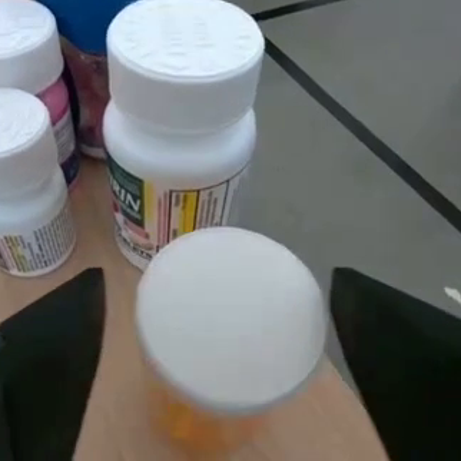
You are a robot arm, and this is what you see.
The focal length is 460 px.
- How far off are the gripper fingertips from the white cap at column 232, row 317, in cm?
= 0.8
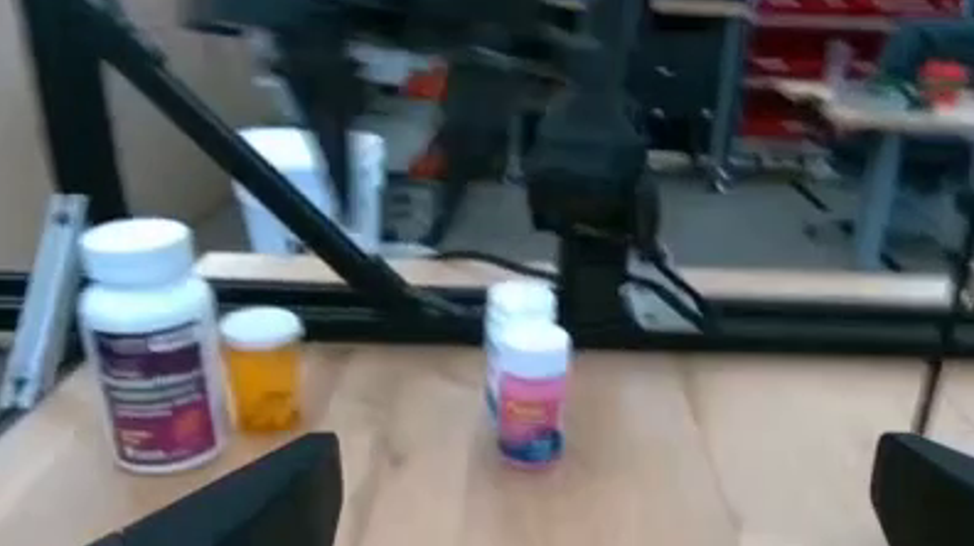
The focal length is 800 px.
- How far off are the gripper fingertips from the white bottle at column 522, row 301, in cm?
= 36.2
